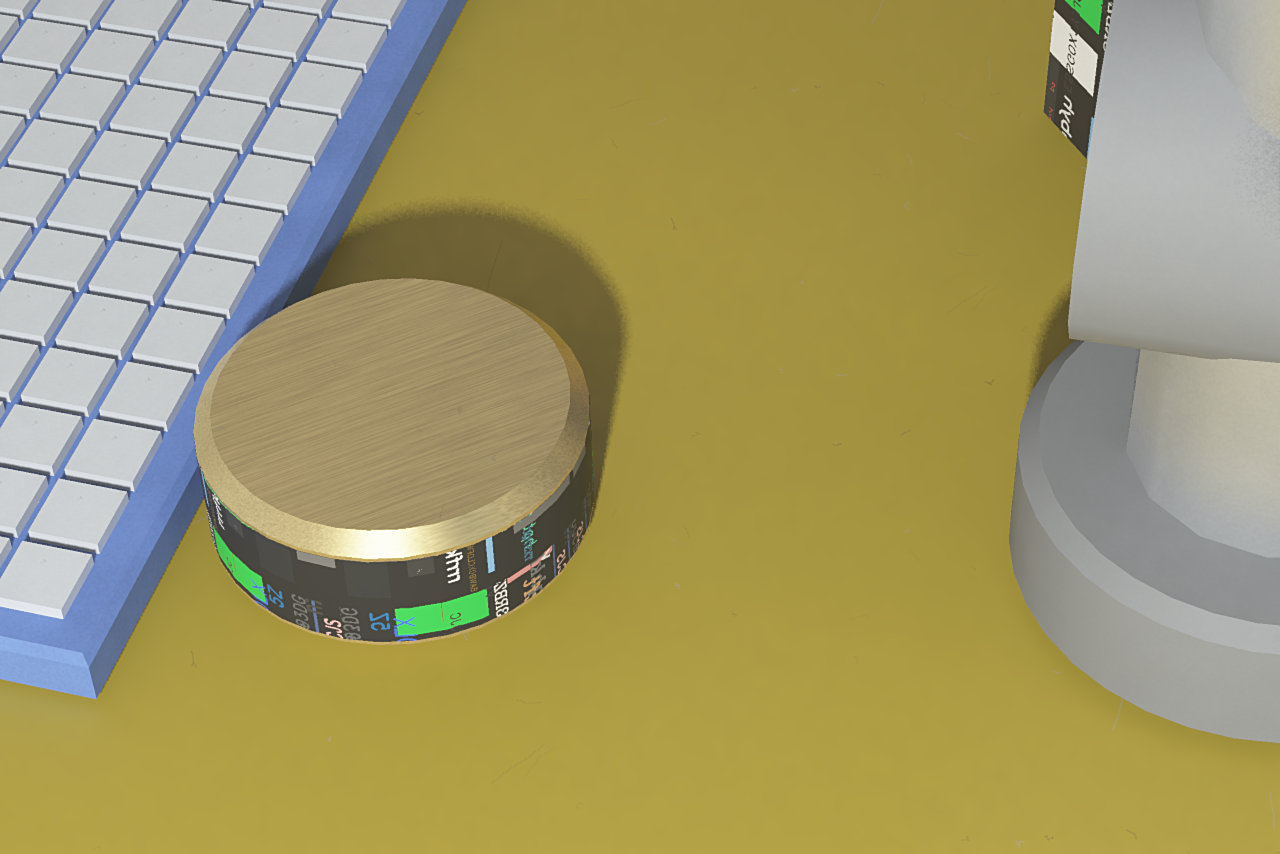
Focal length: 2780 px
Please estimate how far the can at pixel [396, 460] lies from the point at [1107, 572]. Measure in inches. about 5.8 inches
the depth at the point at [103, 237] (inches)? about 26.2 inches
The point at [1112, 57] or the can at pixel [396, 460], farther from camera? the can at pixel [396, 460]
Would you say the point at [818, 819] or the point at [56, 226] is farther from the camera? the point at [56, 226]
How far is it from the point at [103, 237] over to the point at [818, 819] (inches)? about 9.1 inches
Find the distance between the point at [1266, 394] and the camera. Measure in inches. about 20.8 inches
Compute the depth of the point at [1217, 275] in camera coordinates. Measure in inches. about 19.6 inches
